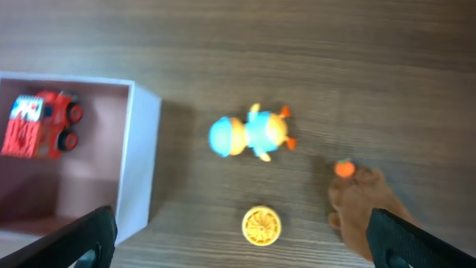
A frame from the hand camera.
**Given the gripper's current pointing direction, how far ahead of the fingertips is the truck? Tell me briefly.**
Something like 228 mm.

**How far does the yellow disc lie from the point of view of this shot? Answer in a sentence.**
I'd say 341 mm.

**The yellow disc: lateral and vertical shift needed to align the TCP? Answer in a sentence.**
Shift it 23 mm to the right and 190 mm down.

**In this wrist-cam shot, is the truck on the left or the right side of the fingers? Tell me briefly.**
Easy: left.

